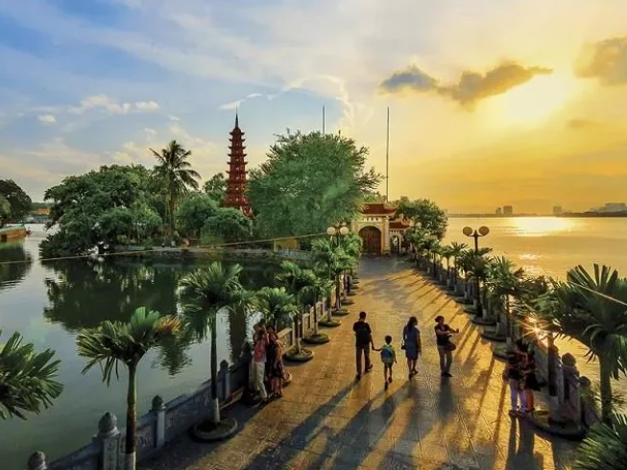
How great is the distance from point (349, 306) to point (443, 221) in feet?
172

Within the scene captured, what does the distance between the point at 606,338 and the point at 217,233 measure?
45631 mm

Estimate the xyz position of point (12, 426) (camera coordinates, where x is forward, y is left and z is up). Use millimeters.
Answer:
(11221, 8810, -5616)

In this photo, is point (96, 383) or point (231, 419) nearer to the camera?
point (231, 419)

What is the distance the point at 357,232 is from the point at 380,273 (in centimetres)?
1428

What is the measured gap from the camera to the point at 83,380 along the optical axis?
14.6 meters

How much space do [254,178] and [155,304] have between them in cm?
1938

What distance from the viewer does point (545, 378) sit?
10.7 m

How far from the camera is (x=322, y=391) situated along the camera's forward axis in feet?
34.0

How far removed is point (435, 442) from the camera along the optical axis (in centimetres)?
814

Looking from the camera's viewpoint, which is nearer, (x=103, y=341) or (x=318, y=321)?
(x=103, y=341)

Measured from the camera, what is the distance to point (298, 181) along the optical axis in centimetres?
3876

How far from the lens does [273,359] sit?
9.86 meters

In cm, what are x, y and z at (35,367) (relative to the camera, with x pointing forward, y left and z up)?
(513, 371, -177)

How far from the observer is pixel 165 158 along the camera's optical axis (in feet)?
172

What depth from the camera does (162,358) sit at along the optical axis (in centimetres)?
1728

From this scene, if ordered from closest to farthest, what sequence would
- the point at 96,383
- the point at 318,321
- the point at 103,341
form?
1. the point at 103,341
2. the point at 96,383
3. the point at 318,321

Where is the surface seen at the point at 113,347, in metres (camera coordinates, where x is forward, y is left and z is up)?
(6.68, 3.40, -1.92)

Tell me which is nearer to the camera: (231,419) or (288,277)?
(231,419)

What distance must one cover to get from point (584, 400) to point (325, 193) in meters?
30.8

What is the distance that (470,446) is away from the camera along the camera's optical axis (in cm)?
804

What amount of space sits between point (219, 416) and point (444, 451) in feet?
14.6

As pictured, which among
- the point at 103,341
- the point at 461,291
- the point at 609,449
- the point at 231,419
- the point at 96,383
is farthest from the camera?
the point at 461,291
